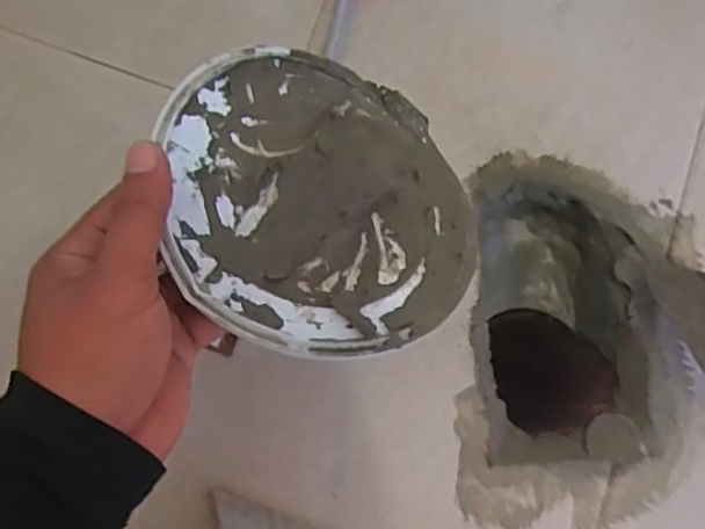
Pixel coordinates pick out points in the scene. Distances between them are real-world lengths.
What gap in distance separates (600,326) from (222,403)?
0.287m

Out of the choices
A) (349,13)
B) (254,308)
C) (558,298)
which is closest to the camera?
(254,308)

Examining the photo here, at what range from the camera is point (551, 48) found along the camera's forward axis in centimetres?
50.1

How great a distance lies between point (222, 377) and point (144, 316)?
0.652 feet

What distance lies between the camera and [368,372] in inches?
17.76

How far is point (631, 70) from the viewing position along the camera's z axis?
50.4 cm

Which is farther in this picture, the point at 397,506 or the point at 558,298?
the point at 558,298

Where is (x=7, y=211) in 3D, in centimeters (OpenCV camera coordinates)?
(-22.9, -3.5, 44.4)

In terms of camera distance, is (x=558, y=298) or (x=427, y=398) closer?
(x=427, y=398)

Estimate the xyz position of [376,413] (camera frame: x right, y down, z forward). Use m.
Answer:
(0.016, 0.100, 0.449)

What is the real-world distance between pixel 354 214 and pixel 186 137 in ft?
0.288

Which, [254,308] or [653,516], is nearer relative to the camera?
[254,308]

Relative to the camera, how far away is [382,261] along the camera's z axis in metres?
0.336

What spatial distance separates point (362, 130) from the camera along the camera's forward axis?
362 millimetres

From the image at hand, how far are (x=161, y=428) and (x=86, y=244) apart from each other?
81 mm

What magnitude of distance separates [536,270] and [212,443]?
0.925ft

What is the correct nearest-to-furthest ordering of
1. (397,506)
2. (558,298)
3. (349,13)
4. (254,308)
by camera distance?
(254,308) → (397,506) → (349,13) → (558,298)

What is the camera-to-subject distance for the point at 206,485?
0.433 meters

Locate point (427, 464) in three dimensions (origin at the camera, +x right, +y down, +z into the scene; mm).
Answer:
(50, 134, 449)

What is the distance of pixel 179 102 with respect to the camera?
31.0cm

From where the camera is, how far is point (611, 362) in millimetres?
501

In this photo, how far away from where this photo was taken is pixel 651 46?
0.509 meters

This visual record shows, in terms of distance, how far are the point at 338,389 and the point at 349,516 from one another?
0.082 meters
